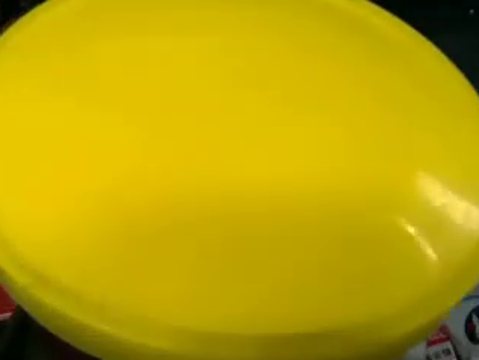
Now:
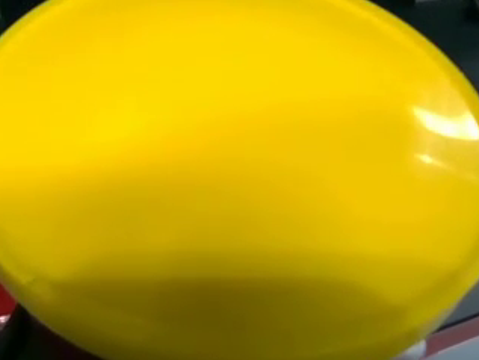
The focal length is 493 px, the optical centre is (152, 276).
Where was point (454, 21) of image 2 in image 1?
out of view
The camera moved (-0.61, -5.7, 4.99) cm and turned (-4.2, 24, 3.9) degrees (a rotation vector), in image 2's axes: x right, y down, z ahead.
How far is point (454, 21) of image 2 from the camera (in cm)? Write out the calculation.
In image 1: out of view, so can't triangulate
Depth ≈ 64.1 cm
